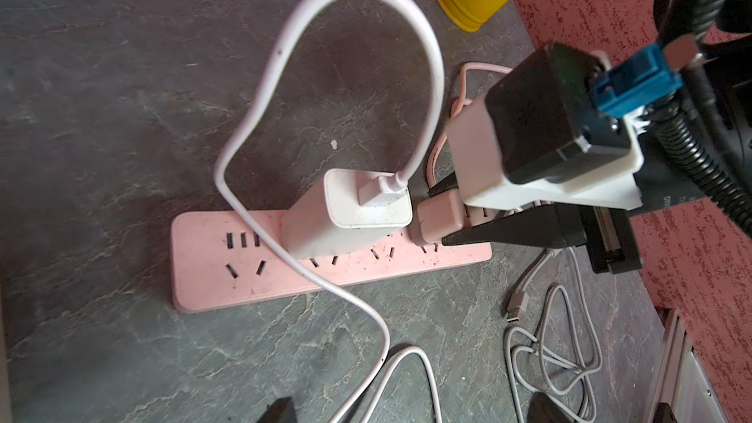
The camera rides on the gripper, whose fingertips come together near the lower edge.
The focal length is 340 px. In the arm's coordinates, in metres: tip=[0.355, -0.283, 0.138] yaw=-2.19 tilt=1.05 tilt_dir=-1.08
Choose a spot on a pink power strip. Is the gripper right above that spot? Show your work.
Pink power strip: at (227, 269)
Going straight down, the gripper lands at: (271, 398)
Offset right in the picture ≈ -0.038 m
Offset up in the picture ≈ 0.054 m
Picture right, in the arm's axes = (cos(yaw), sin(yaw)) = (cos(-2.19), sin(-2.19)) = (-0.580, -0.814)
Picture up, in the arm's axes = (-sin(yaw), cos(yaw)) = (0.814, -0.580)
Move = offset right × picture right + offset up × picture up = -0.038 × (-0.580, -0.814) + 0.054 × (0.814, -0.580) = (0.066, 0.000) m
New position = tip + move = (0.355, -0.283) + (0.066, 0.000) = (0.421, -0.283) m
Length of the move = √(0.066² + 0.000²) = 0.066 m
Lined up (within 0.02 m)? 0.066 ≥ 0.02, so no
